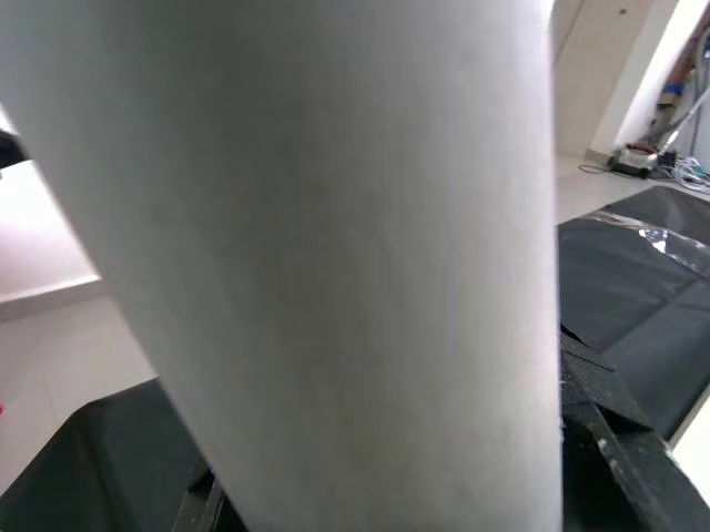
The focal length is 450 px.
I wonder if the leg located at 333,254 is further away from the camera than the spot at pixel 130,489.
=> No
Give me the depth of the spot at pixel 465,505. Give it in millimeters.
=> 61 millimeters
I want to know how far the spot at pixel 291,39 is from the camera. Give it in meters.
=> 0.044 meters
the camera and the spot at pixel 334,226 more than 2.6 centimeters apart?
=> Yes
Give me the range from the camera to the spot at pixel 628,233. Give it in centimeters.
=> 54.3 centimeters
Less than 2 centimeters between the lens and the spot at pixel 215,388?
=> No
